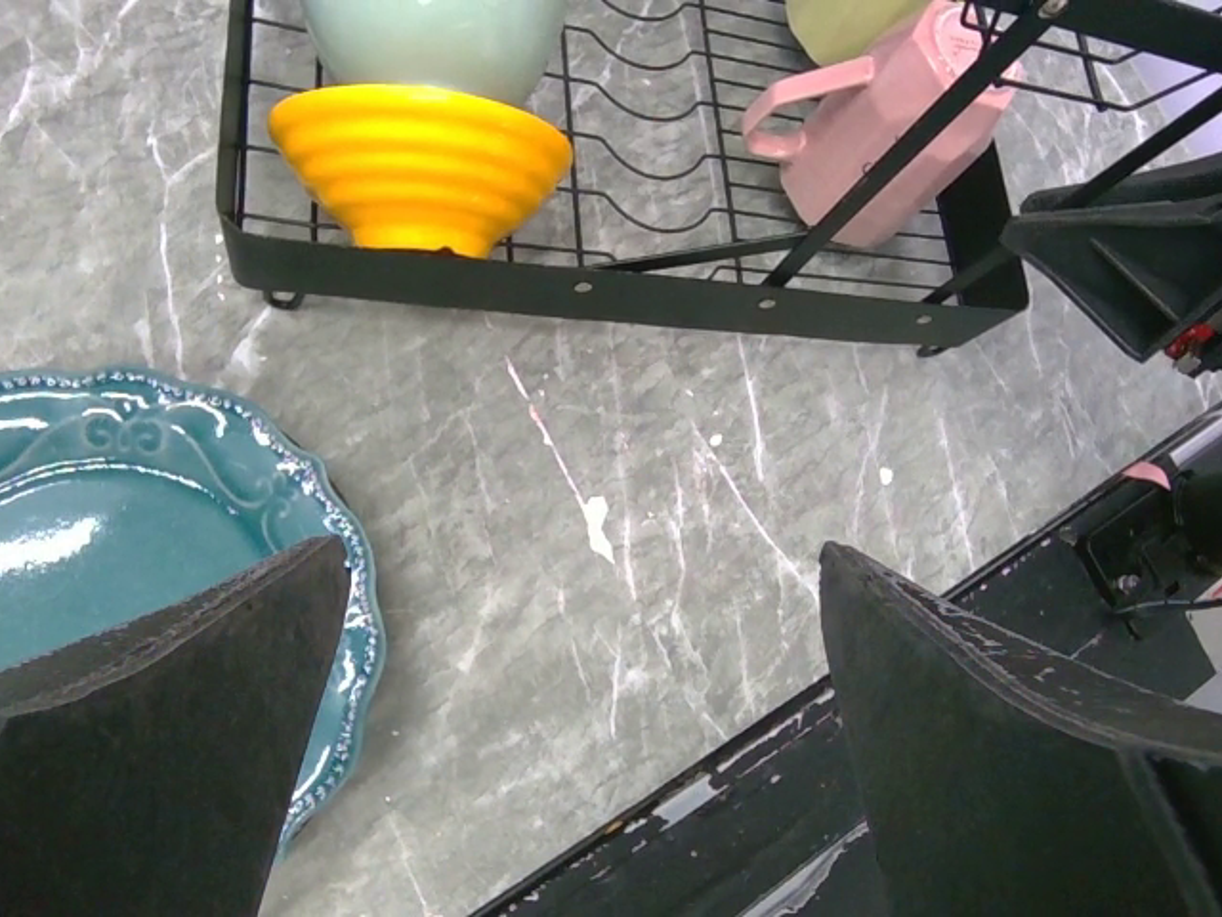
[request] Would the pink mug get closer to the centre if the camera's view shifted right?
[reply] Yes
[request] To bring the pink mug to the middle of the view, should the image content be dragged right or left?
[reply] Left
